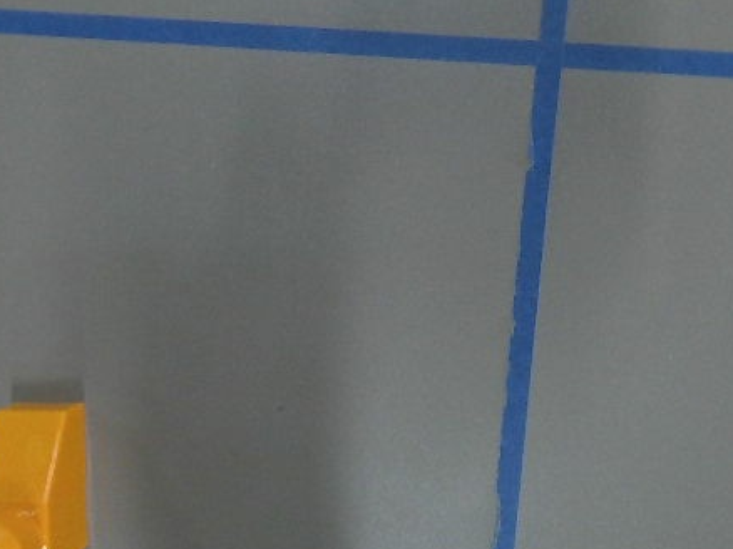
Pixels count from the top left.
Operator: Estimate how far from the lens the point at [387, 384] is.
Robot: 322 mm, roughly.
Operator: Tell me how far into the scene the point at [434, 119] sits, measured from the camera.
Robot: Around 318 mm.
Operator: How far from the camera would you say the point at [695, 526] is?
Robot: Around 320 mm.
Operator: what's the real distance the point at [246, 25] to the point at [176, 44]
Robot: ~30 mm
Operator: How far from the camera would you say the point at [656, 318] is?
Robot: About 317 mm from the camera.
